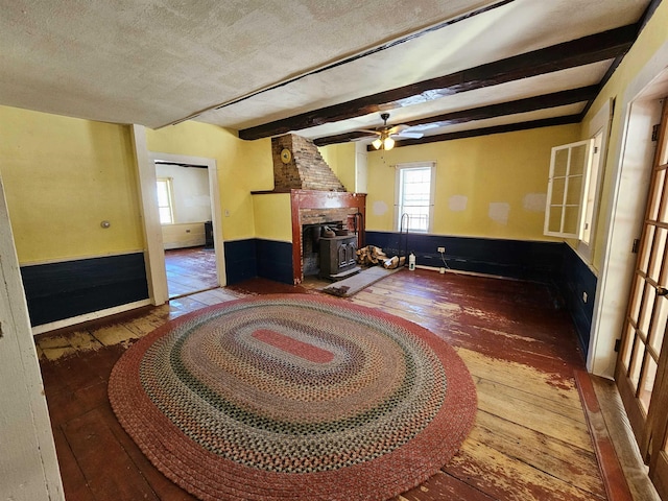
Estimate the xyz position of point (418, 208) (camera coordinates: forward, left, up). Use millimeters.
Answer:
(5738, -1734, 872)

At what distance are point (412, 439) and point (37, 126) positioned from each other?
4.49 metres

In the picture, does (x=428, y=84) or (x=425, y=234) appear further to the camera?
(x=425, y=234)

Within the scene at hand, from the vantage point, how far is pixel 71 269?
127 inches

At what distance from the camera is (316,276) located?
5238 mm

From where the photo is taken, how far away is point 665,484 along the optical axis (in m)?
1.29

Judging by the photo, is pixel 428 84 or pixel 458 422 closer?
pixel 458 422

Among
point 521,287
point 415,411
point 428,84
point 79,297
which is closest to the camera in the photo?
point 415,411

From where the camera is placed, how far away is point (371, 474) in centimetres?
142

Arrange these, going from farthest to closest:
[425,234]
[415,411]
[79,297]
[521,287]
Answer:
[425,234]
[521,287]
[79,297]
[415,411]

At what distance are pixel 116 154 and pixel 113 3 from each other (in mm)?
2576

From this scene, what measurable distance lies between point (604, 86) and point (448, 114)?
64.1 inches

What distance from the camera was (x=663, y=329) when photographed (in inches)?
62.9

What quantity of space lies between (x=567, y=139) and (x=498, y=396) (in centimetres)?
426

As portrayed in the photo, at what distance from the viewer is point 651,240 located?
6.00ft

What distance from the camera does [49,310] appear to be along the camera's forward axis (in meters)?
3.11

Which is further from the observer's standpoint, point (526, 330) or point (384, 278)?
point (384, 278)

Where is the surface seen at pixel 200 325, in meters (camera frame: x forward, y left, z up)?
(3.11, 1.49, -0.83)

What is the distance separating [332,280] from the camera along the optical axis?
4.90m

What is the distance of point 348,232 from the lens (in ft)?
18.2

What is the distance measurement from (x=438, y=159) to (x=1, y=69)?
5525 millimetres

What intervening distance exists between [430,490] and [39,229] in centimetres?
425

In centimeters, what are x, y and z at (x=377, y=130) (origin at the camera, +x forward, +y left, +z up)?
(399, -62, 171)
